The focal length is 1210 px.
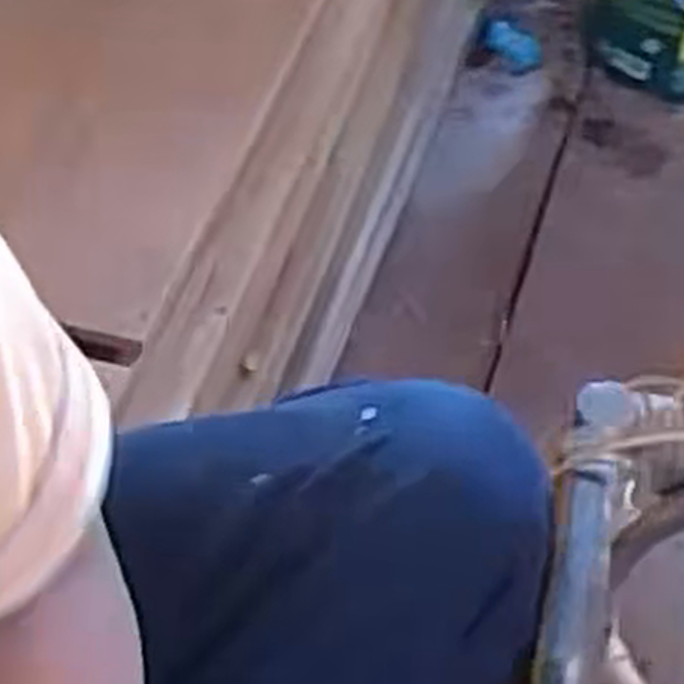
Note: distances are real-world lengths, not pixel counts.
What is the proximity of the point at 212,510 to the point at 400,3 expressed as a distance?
84.5cm

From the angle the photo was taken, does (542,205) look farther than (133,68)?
Yes

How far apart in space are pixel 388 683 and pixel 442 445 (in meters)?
0.125

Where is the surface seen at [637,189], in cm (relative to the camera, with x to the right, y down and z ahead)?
(33.7, -17.3, 135.3)

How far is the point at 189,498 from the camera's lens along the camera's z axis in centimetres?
49.1

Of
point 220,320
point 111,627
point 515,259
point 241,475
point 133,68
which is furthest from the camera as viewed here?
point 515,259

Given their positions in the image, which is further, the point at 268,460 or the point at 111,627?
the point at 268,460

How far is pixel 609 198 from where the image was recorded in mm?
1356

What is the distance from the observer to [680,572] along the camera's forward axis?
3.434 ft

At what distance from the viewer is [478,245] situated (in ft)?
4.533

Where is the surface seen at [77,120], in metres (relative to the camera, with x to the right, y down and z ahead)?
(-0.197, -0.166, 0.909)

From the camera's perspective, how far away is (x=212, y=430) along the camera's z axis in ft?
1.708

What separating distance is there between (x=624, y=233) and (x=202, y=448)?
92.8cm

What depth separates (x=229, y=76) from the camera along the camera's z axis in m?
0.964

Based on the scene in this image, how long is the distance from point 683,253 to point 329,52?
49.6 centimetres

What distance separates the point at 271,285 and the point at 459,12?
1.815 ft

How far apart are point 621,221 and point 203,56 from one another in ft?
1.882

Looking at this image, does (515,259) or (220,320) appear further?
(515,259)

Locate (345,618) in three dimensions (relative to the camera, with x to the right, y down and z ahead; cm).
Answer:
(0.2, 11.7, 52.9)

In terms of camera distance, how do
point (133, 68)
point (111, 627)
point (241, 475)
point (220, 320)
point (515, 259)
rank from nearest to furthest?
point (111, 627) < point (241, 475) < point (220, 320) < point (133, 68) < point (515, 259)

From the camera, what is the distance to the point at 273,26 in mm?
1011

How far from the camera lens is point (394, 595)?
531 millimetres

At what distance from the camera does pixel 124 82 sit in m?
0.948
